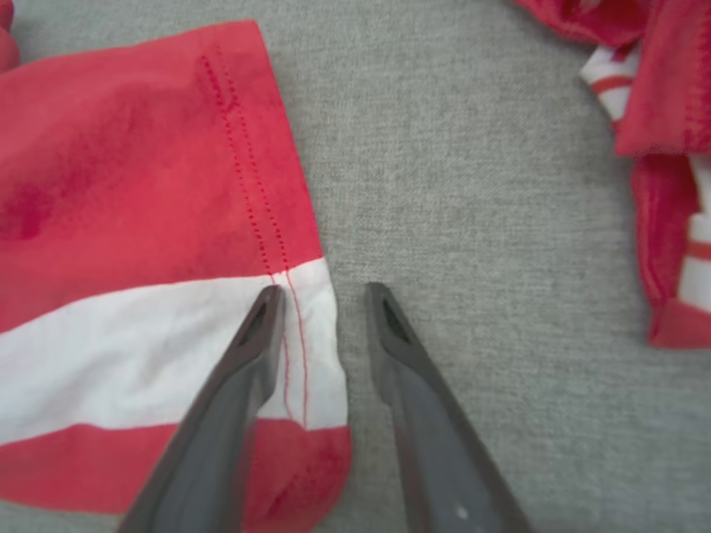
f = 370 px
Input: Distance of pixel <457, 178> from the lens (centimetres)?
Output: 10.2 cm
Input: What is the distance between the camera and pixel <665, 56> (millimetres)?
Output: 77 mm
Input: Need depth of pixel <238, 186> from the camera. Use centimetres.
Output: 10.7 cm
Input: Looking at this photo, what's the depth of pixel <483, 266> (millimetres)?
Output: 96 mm
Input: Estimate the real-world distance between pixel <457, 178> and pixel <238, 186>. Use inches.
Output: 2.4 in
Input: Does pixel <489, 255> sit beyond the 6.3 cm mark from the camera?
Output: Yes
